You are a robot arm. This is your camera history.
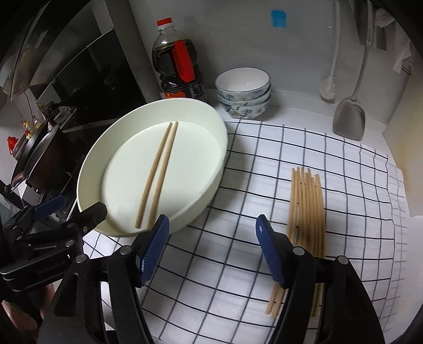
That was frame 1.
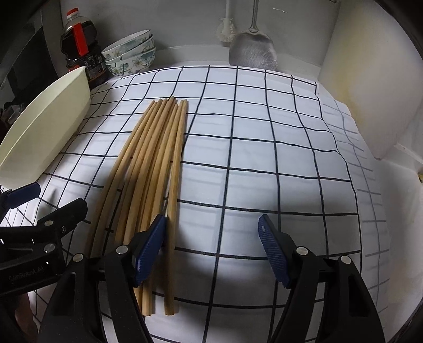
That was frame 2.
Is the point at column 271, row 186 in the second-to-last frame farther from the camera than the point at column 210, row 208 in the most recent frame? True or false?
True.
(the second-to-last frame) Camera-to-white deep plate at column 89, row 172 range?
27 cm.
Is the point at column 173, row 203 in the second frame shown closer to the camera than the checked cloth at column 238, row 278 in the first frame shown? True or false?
True.
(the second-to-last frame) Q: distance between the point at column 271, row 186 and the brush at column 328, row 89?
29 cm.
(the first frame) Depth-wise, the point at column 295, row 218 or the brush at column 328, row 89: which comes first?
The point at column 295, row 218.
